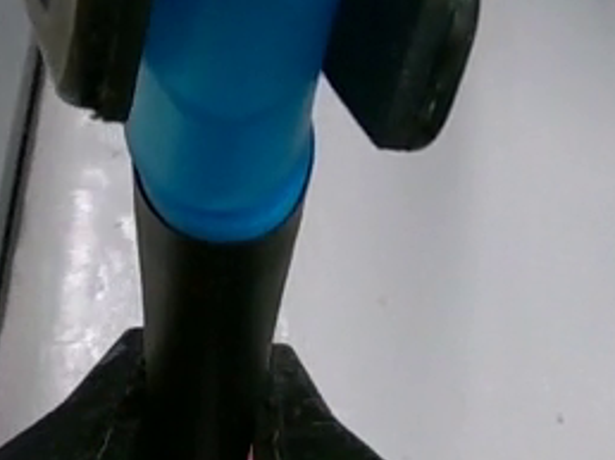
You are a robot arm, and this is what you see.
Pixel (253, 89) or pixel (532, 272), farther from camera? Pixel (532, 272)
Depth estimate for pixel (287, 420), please. (Unit: mm) 103mm
Where along the depth axis is pixel (227, 129), counting from the camera? (Unit: mm) 78mm
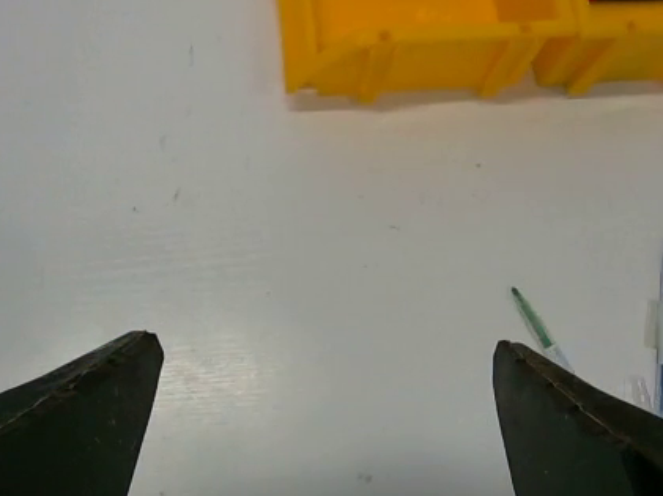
Pixel (129, 381) or pixel (147, 293), farther from camera? Pixel (147, 293)
Depth estimate for pixel (137, 246), please. (Unit: mm) 391mm
Where along the depth axis is pixel (244, 169), counting from the camera? (Unit: mm) 413mm
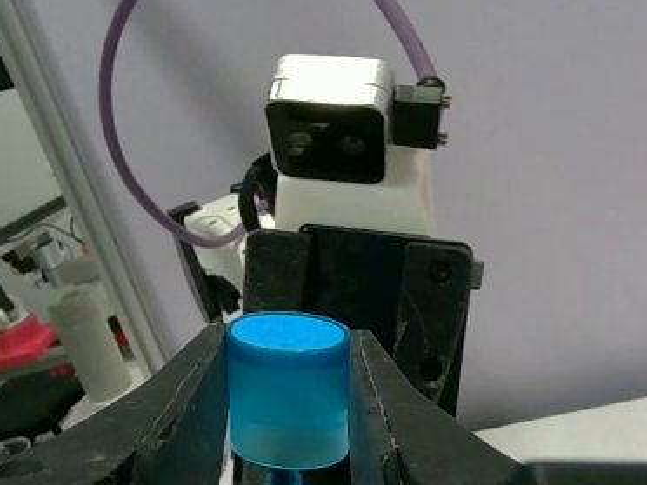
Pixel (244, 37) or pixel (20, 391), farther from camera? Pixel (20, 391)
Depth estimate for pixel (404, 292), please. (Unit: mm) 224mm
Where along the depth axis is pixel (461, 127), counting from the camera? (Unit: mm) 725mm
